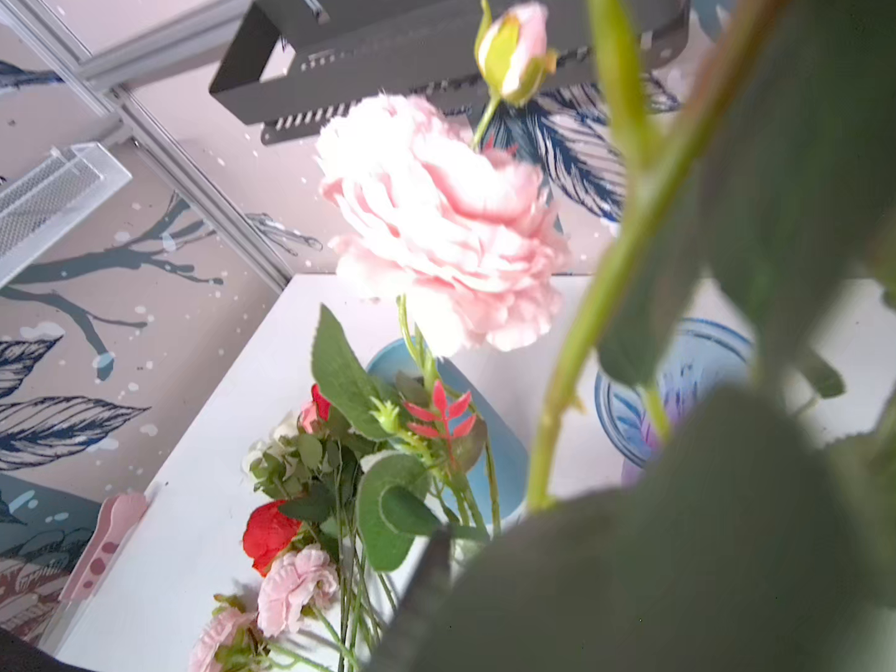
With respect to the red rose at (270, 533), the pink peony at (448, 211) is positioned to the right in the frame.
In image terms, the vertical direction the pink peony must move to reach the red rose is down.
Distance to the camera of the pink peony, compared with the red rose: closer.
